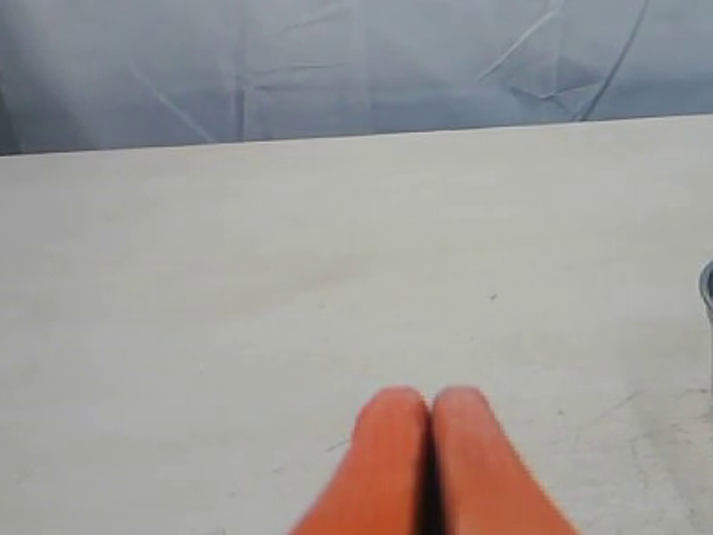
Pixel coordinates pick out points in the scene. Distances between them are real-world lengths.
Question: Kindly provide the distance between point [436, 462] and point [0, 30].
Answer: 70.0 centimetres

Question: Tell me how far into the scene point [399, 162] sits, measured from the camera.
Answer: 63.8 centimetres

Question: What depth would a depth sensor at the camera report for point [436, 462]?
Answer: 9.8 centimetres

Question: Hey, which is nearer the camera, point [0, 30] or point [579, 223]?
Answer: point [579, 223]

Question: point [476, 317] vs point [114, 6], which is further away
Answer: point [114, 6]

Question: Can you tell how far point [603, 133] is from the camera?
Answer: 65.7 centimetres

